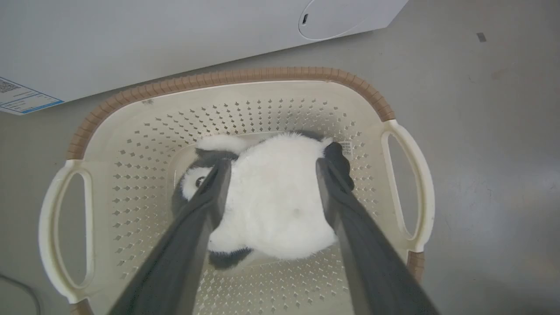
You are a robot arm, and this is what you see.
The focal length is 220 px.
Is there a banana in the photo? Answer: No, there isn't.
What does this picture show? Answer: A black and white plush toy lies in a cream perforated basket on a grey floor, with the two dark gripper fingers reaching over it.
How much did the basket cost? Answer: The photo can't tell that.
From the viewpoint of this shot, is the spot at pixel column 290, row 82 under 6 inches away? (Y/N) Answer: N
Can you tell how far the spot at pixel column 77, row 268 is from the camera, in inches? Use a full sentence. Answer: The spot at pixel column 77, row 268 is at a depth of 12.5 inches.
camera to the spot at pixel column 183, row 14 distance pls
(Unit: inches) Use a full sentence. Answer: In camera coordinates, the spot at pixel column 183, row 14 has a depth of 9.2 inches.
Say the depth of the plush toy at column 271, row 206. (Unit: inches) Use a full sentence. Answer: The z-distance from the camera to the plush toy at column 271, row 206 is 8.8 inches.
